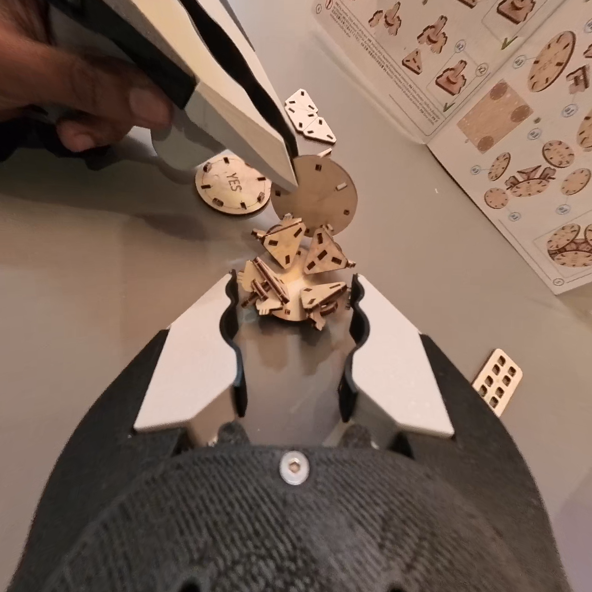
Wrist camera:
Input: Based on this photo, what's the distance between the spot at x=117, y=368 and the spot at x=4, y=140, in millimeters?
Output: They're about 153 millimeters apart.
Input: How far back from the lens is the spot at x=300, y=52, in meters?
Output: I'd estimate 0.25 meters.
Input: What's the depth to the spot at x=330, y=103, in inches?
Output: About 9 inches.
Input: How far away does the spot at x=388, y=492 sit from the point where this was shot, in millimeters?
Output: That's 46 millimeters.
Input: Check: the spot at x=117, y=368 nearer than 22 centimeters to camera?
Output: Yes
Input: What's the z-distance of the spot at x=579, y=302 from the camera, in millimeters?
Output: Roughly 221 millimeters from the viewpoint.
